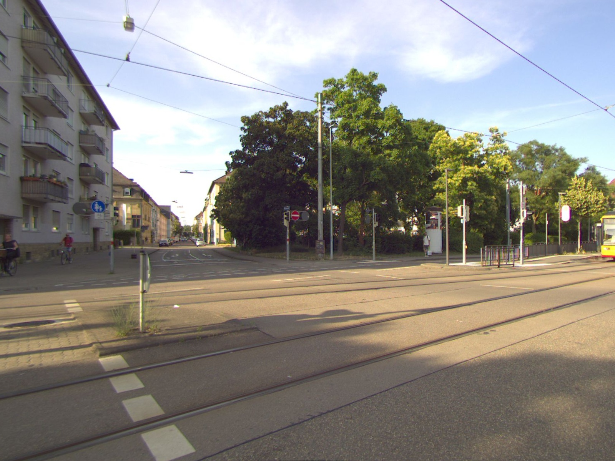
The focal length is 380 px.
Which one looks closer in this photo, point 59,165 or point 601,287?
point 601,287

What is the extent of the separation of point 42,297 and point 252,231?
85.7 feet

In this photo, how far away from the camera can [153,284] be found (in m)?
11.9

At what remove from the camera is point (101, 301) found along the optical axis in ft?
28.3

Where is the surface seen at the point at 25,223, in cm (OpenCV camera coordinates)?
(-1772, -39, 2408)

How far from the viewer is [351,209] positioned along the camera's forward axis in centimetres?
4793

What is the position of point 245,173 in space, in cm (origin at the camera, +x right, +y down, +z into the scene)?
(-461, -410, 2847)

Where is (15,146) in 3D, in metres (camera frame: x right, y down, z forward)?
(-17.10, -4.73, 22.44)

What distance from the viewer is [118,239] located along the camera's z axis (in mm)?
59557

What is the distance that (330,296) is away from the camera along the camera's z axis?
8976 mm

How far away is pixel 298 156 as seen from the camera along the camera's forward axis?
1157 inches

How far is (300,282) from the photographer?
1163 cm

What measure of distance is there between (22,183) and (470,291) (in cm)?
2524

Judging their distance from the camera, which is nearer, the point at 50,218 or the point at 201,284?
the point at 201,284

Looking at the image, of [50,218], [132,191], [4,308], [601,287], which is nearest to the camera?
[4,308]

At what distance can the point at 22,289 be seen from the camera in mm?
11370

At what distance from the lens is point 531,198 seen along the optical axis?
157 ft

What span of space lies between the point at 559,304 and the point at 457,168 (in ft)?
103

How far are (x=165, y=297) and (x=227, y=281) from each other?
3.45 meters

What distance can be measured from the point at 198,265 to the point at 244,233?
1668 centimetres

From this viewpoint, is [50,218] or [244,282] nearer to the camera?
[244,282]

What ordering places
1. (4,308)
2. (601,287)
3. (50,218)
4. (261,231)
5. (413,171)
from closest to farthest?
(4,308) → (601,287) → (413,171) → (50,218) → (261,231)

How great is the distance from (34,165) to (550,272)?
27.8 m
